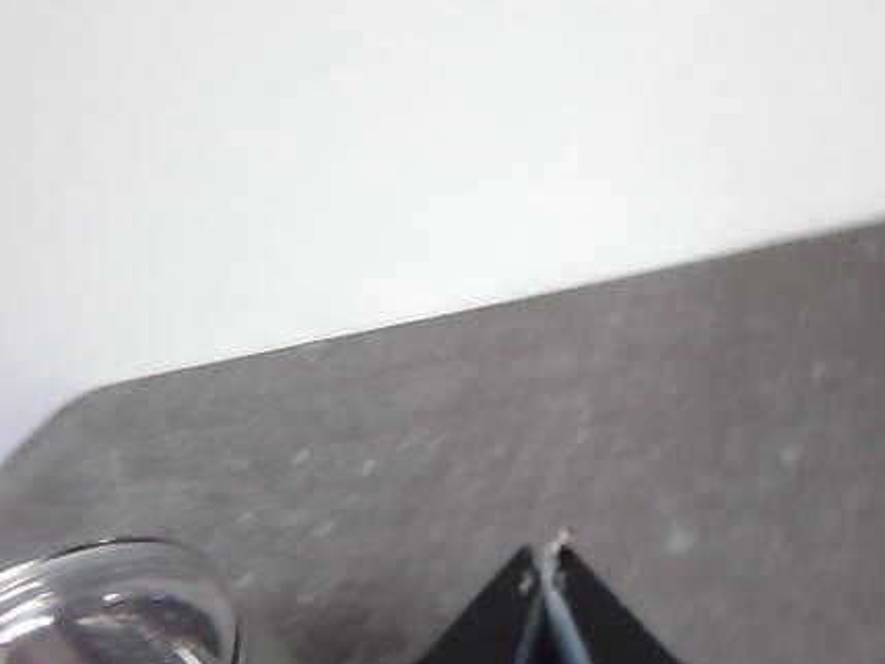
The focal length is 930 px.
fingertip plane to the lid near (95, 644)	27.8 centimetres
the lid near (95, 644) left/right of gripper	left
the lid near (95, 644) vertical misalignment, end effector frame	21.7 centimetres down
